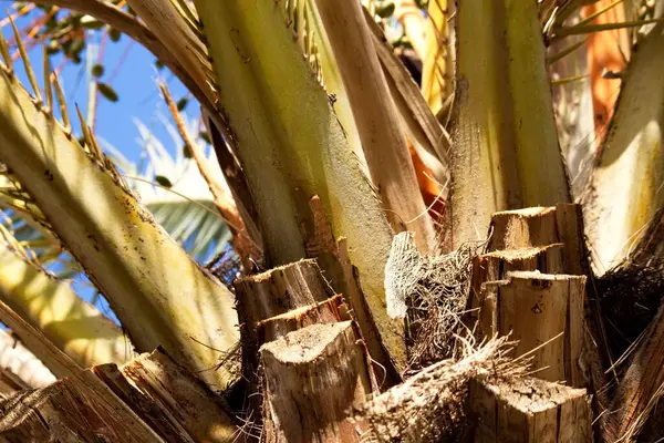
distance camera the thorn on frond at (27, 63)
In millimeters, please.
Around 1580 mm.
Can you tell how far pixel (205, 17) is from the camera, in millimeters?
Pixel (205, 17) sits about 1422 mm away.
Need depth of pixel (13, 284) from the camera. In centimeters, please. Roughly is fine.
It's roughly 166 cm from the lens.
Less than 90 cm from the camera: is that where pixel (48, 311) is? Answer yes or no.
No.
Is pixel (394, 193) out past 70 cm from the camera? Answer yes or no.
Yes.
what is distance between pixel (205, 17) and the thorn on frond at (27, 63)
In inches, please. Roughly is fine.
My estimate is 11 in.
